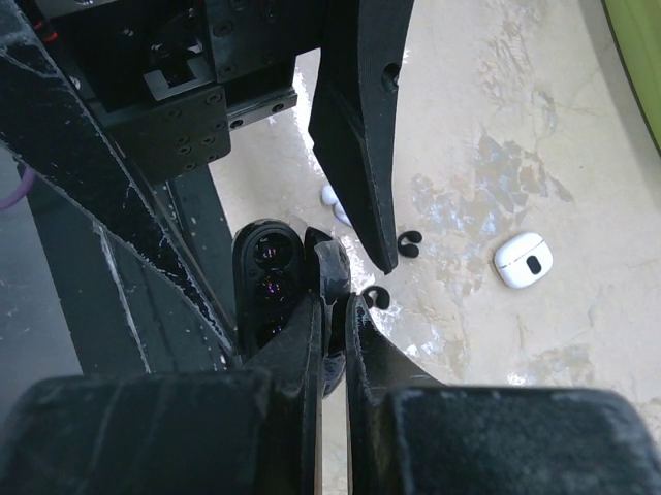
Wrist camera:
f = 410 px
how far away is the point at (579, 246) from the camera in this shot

About 414 mm.

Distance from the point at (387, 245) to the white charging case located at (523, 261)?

~261 mm

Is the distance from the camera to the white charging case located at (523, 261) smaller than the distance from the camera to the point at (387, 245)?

no

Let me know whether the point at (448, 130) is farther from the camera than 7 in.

yes

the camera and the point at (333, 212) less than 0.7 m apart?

yes

